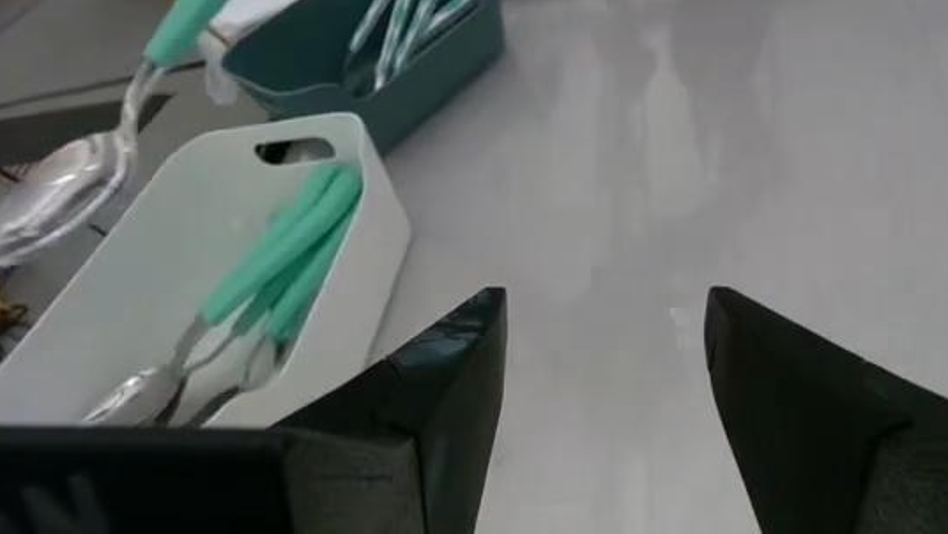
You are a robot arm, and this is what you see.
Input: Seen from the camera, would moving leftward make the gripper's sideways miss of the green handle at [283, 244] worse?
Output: No.
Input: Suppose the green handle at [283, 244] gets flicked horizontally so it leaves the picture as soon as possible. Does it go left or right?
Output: Left.
